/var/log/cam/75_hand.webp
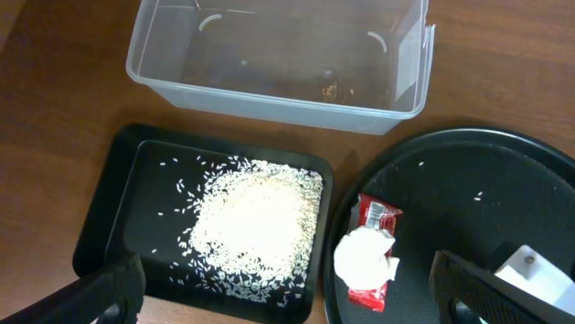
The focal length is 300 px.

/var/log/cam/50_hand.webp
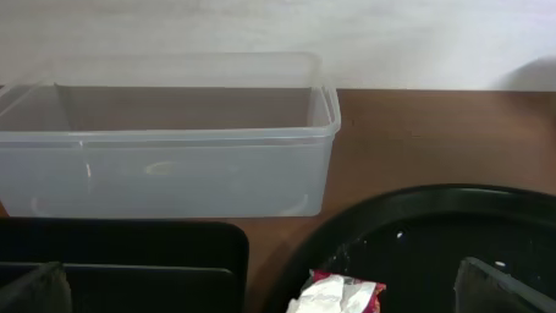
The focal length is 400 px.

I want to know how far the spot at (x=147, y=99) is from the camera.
~19.1in
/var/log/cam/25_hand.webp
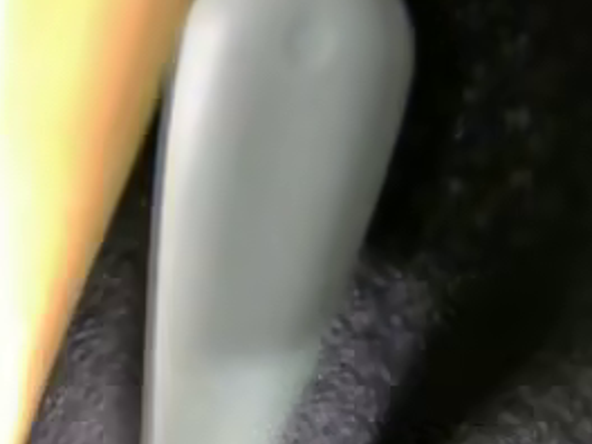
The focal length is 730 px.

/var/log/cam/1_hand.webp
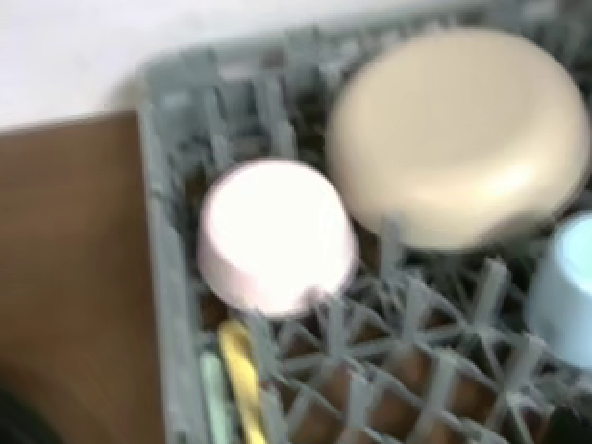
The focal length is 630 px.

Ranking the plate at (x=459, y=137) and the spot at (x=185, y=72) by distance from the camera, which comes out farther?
the spot at (x=185, y=72)
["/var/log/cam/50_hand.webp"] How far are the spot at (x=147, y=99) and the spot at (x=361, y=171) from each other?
~10.7in
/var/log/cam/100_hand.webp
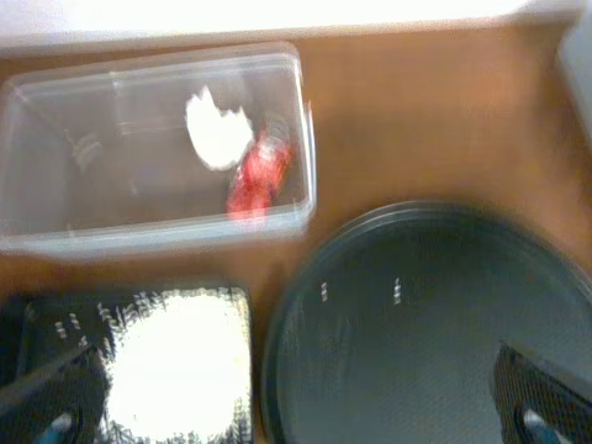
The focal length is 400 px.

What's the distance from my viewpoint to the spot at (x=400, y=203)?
~17.6in
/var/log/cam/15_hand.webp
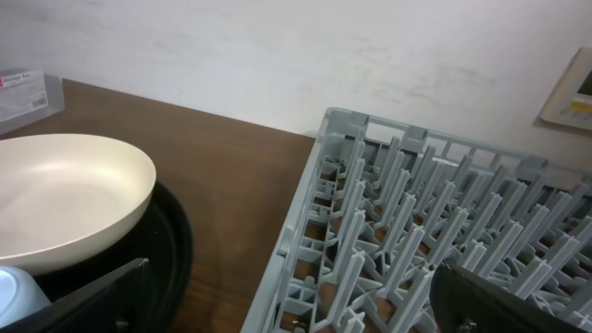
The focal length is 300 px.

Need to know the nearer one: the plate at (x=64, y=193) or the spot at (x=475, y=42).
the plate at (x=64, y=193)
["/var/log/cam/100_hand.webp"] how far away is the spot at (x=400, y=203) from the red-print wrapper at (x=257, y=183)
~6.6in
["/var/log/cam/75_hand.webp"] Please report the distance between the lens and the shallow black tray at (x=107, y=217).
~14.3in
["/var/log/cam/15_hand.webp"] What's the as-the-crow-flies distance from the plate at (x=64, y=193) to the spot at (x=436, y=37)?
~23.3in
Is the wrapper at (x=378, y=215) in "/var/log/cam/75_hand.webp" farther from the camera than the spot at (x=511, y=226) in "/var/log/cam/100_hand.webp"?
no
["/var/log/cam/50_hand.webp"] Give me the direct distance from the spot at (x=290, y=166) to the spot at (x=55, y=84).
~12.1in
